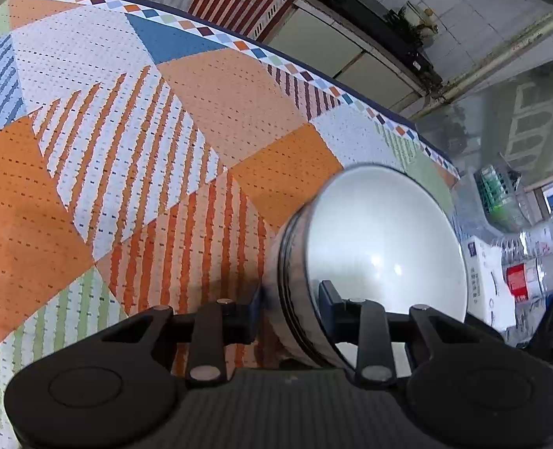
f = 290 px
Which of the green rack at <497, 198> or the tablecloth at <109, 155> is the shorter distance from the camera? the tablecloth
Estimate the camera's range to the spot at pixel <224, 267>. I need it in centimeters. ~19.3 centimeters
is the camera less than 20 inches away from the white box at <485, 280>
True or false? true
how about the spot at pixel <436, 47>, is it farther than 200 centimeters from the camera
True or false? false
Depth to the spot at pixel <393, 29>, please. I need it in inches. ~36.9 inches
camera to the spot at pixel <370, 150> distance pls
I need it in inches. ~13.5 inches
